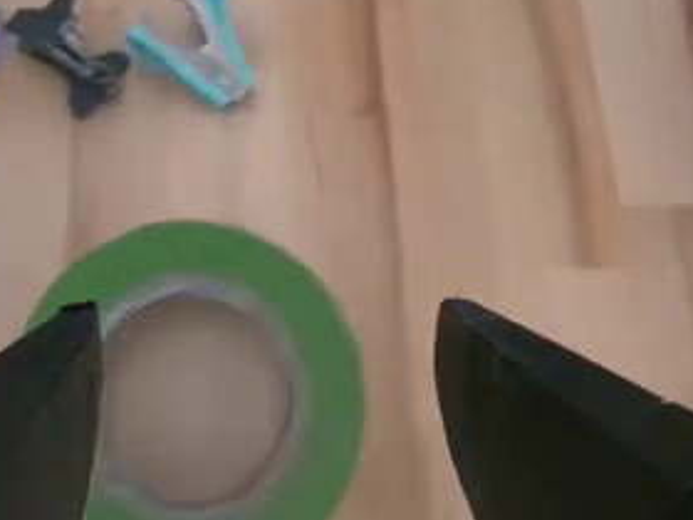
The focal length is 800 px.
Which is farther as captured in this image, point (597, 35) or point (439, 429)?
point (597, 35)

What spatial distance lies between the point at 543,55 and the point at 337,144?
102 mm

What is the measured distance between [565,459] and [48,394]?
5.0 centimetres

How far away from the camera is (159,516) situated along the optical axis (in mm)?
260

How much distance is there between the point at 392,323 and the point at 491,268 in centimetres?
4.7

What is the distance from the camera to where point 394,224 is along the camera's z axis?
1.130 feet

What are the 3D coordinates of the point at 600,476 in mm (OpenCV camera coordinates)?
(22, 19, 78)

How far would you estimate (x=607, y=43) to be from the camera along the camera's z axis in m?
0.377

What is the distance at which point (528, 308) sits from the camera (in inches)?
13.49

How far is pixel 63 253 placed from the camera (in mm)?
322

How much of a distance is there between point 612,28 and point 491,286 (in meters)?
0.134

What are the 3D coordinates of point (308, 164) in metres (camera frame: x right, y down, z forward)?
(-0.017, -0.041, 0.346)

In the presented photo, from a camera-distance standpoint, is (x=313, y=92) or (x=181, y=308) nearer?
(x=181, y=308)

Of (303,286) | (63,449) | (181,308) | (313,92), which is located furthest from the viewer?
(313,92)

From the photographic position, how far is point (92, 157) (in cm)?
33.4

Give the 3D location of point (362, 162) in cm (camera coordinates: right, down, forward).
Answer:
(0.6, -4.2, 34.9)

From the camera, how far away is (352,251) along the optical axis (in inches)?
13.35

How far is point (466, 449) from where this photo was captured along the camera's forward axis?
0.339 ft

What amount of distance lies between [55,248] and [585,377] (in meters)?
0.275

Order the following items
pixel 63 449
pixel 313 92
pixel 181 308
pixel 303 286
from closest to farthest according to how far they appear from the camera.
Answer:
pixel 63 449
pixel 303 286
pixel 181 308
pixel 313 92

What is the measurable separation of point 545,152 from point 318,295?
0.142 metres

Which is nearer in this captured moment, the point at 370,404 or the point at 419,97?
the point at 370,404

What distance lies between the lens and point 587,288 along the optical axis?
34.8cm
